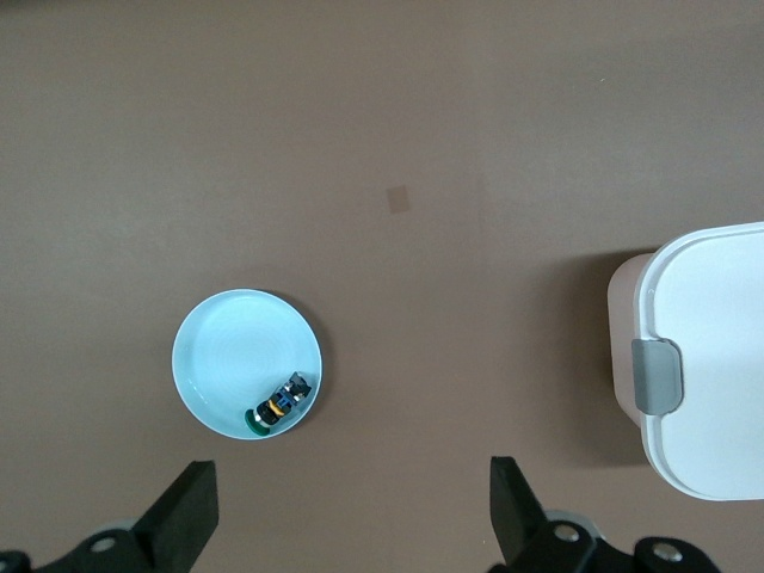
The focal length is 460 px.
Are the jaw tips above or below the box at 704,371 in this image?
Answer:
below
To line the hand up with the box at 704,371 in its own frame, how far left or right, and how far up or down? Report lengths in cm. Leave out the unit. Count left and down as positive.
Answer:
[-27.8, 2.4]
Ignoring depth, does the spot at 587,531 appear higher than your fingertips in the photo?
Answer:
no
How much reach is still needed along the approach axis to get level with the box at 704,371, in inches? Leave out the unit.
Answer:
8.6
